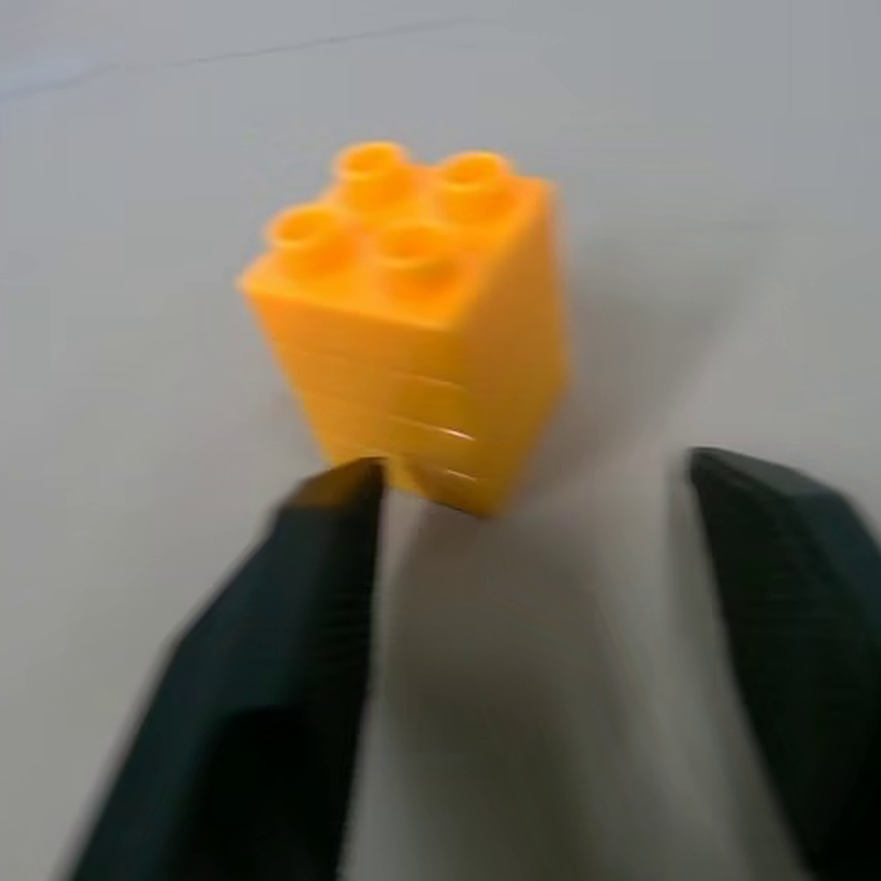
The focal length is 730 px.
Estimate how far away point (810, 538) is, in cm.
7.1
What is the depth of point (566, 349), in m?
0.12
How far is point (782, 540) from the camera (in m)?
0.07
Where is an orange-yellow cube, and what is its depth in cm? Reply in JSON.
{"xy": [406, 294], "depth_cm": 8.6}
